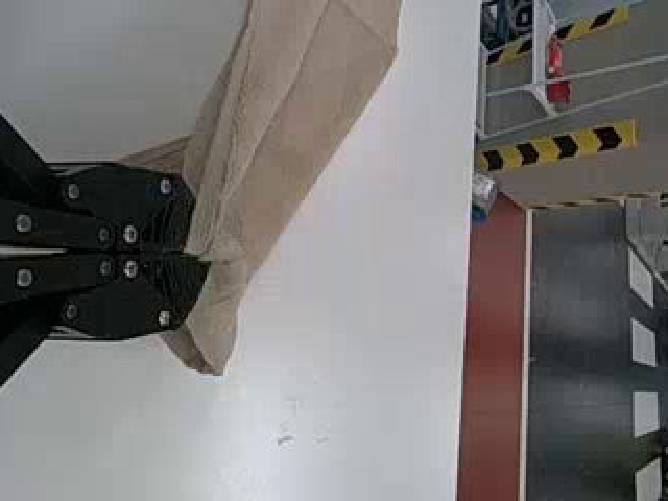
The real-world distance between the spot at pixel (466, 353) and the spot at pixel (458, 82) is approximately 186.7 cm.
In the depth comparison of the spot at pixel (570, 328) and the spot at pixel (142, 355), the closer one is the spot at pixel (142, 355).
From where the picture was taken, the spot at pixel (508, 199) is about 286.7 cm away.
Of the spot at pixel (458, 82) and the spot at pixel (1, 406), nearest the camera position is the spot at pixel (1, 406).
